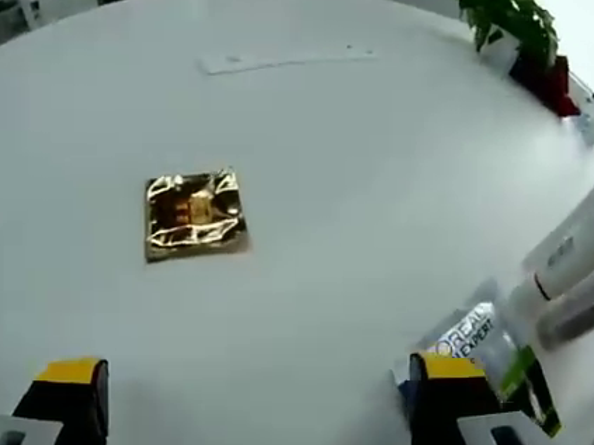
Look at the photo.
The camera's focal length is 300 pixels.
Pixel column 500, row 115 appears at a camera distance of 16.0 inches.
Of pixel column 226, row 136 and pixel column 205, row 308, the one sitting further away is pixel column 226, row 136.
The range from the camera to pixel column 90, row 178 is 7.3 inches.
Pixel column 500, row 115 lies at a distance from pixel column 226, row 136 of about 18.3 inches.
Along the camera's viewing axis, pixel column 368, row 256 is 7.5 inches out.
